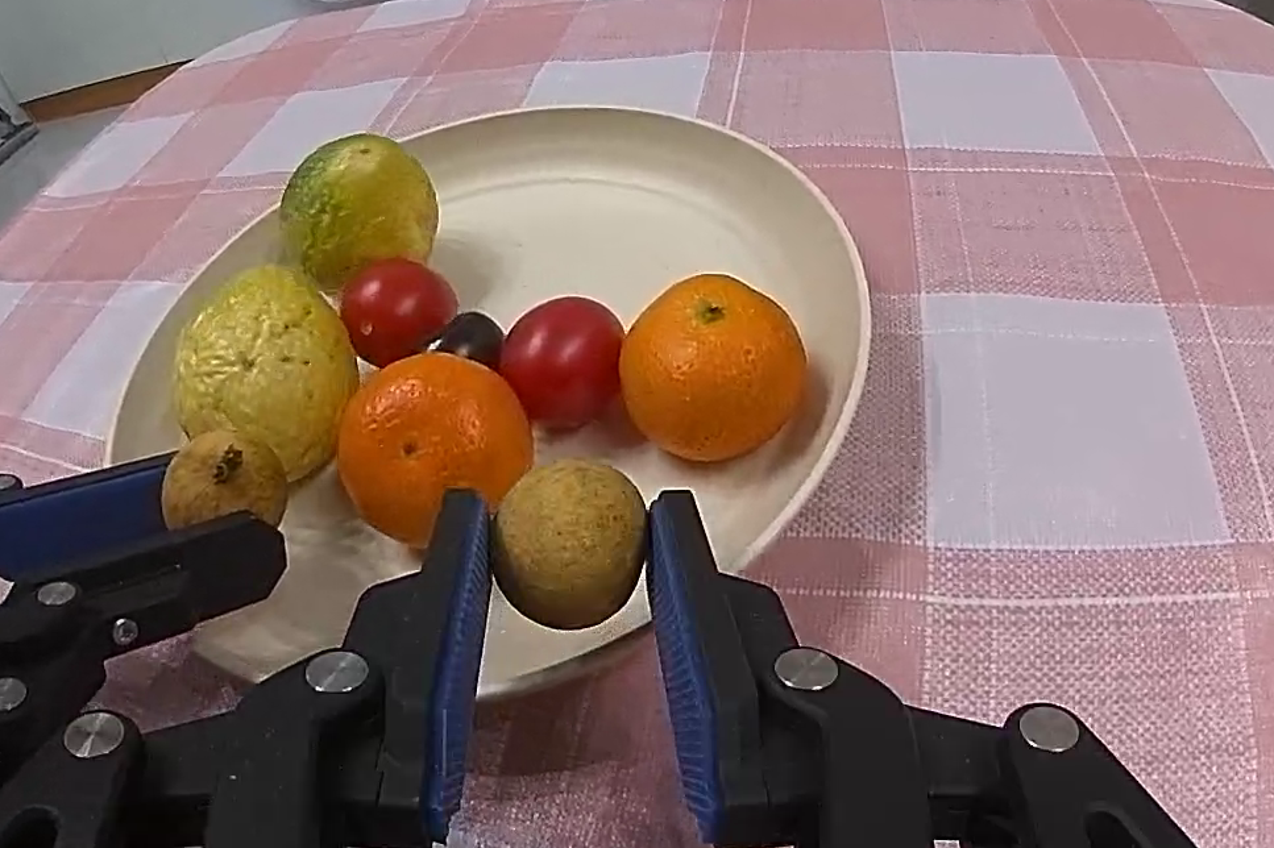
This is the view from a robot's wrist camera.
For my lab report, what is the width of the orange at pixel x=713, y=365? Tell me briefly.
Around 1.5 inches, I'd say.

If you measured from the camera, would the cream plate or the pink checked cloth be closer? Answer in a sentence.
That would be the pink checked cloth.

